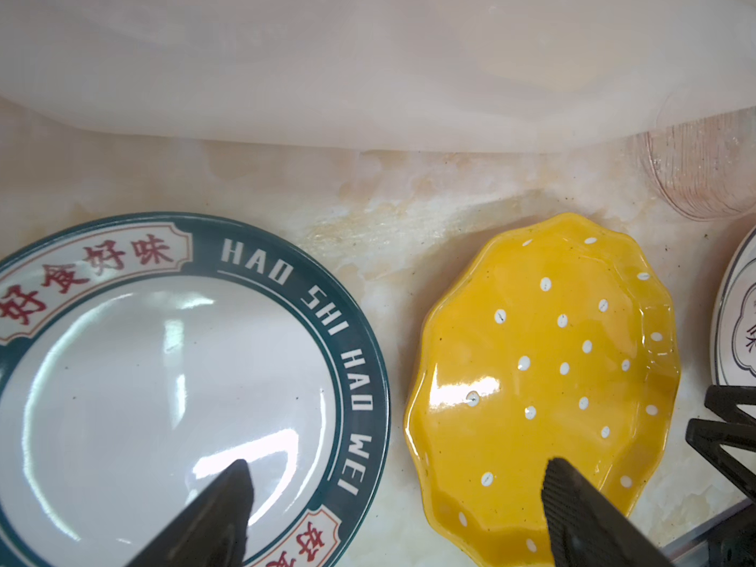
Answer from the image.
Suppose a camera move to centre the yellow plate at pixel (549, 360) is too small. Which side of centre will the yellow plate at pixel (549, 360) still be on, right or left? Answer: right
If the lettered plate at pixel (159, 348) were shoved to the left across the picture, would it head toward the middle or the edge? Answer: the edge
